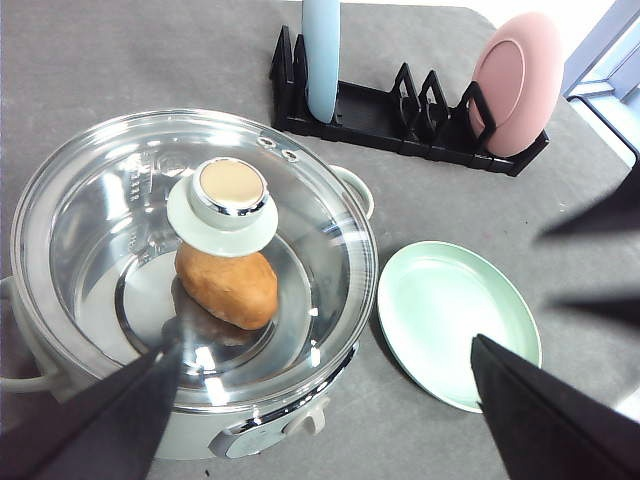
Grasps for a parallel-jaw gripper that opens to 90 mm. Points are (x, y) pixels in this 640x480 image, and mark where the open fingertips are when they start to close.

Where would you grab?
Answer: [[430, 238], [453, 271]]

